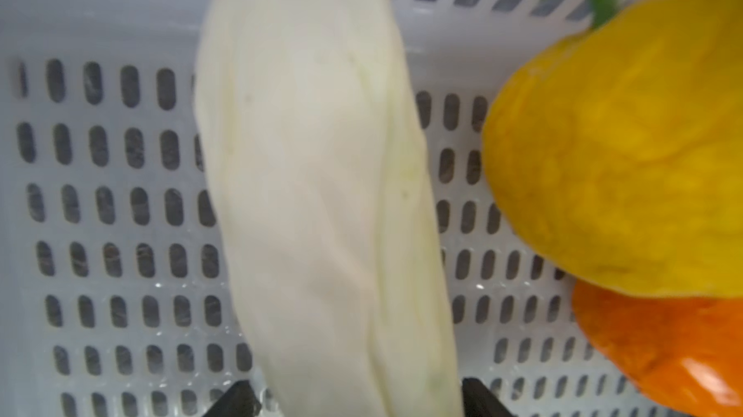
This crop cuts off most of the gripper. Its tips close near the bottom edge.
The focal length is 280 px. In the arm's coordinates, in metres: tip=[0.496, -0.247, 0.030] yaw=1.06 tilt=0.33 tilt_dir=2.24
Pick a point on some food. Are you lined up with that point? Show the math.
Food: at (673, 342)
Spot straight below the gripper: (347, 389)
Gap right in the image ≈ 0.079 m
Gap up in the image ≈ 0.029 m
Image right, in the arm's axes = (cos(yaw), sin(yaw)) = (cos(1.06), sin(1.06)) = (0.489, 0.872)
Image up, in the arm's axes = (-sin(yaw), cos(yaw)) = (-0.872, 0.489)
Move = gap right × image right + gap up × image up = 0.079 × (0.489, 0.872) + 0.029 × (-0.872, 0.489) = (0.013, 0.083) m
Target = tip + move = (0.496, -0.247) + (0.013, 0.083) = (0.509, -0.164) m
Distance to move = √(0.013² + 0.083²) = 0.084 m
Lined up (within 0.02 m)? 0.084 ≥ 0.02, so no
